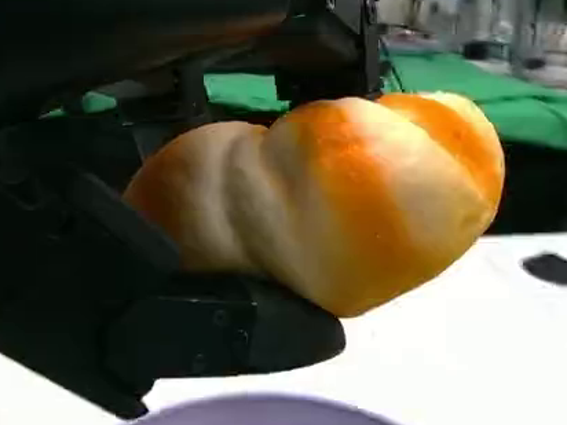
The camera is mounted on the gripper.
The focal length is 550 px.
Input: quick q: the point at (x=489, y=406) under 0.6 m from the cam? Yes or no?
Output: Yes.
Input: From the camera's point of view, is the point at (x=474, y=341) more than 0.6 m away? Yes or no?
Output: No.
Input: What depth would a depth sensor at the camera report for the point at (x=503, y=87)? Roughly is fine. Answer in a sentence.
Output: In camera coordinates, the point at (x=503, y=87) has a depth of 0.72 m.
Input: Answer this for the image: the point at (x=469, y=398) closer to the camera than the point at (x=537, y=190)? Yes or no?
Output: Yes.
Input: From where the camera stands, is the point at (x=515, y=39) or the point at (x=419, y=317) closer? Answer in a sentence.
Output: Of the point at (x=515, y=39) and the point at (x=419, y=317), the camera is closer to the point at (x=419, y=317).
